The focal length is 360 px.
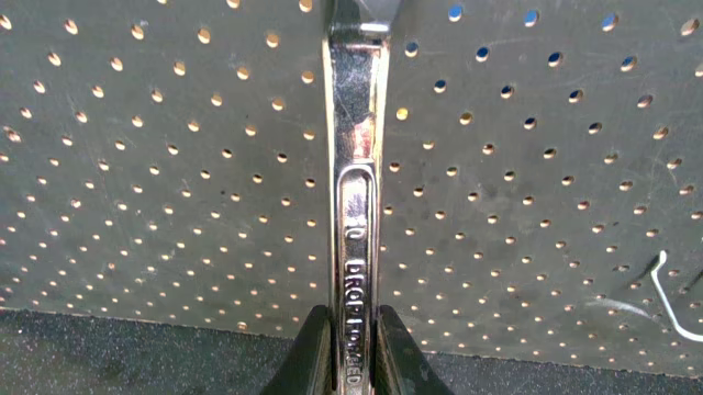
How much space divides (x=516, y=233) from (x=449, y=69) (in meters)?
0.095

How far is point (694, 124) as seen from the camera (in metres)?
0.138

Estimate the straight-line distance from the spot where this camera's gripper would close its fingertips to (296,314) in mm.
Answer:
157

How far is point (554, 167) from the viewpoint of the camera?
156 mm

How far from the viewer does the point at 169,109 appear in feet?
0.505

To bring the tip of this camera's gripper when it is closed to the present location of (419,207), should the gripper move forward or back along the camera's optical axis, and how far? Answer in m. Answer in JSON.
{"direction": "forward", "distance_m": 0.080}

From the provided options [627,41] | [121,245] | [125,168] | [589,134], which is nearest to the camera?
[627,41]

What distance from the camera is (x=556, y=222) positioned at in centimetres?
17.5

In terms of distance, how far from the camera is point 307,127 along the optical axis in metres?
0.154

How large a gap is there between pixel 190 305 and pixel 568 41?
260 mm

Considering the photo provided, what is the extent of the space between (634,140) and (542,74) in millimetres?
53

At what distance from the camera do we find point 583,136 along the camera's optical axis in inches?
5.73

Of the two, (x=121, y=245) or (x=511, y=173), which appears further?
(x=121, y=245)

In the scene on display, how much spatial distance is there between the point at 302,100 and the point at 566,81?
101 mm

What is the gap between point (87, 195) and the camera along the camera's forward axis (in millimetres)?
191

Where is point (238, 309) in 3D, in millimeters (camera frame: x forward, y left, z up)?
(247, 73, -78)

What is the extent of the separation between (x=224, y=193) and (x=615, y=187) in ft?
0.607

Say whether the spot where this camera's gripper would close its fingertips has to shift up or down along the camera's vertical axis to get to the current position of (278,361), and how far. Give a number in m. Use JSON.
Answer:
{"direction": "down", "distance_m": 0.080}

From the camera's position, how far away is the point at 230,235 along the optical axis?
20.0cm

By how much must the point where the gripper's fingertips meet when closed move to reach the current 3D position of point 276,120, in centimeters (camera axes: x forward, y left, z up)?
(5.6, 2.9, 6.9)

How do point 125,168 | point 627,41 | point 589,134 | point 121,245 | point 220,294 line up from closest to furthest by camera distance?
point 627,41 < point 589,134 < point 125,168 < point 121,245 < point 220,294

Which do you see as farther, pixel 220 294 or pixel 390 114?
pixel 220 294

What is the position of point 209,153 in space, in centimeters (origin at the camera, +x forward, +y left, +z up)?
(16.7, 6.3, 2.1)

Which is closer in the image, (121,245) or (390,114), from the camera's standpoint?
(390,114)

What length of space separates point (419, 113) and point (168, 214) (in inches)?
5.62

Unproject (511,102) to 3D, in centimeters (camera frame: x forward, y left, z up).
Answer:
(13.9, -6.6, 3.8)

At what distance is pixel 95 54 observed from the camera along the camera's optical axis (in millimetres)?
141
